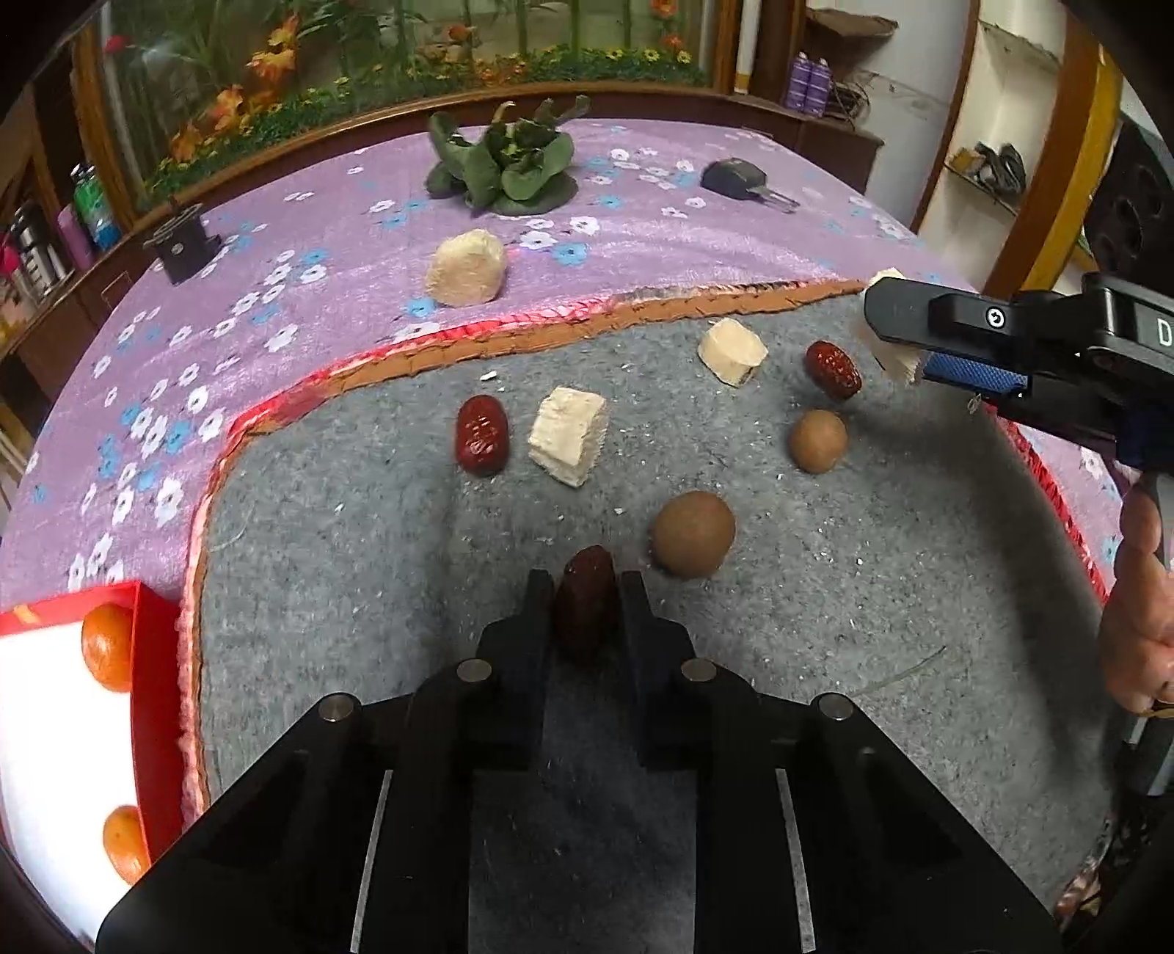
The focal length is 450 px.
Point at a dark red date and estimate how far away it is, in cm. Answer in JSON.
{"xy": [588, 599], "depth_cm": 11.6}
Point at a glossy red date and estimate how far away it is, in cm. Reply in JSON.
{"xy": [481, 435], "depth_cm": 14.4}
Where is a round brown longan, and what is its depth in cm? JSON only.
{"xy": [692, 534], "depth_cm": 11.9}
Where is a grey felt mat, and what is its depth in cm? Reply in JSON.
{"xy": [331, 588], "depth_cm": 12.6}
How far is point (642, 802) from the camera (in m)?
0.10
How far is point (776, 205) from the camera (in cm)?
32.1
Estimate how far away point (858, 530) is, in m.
0.14
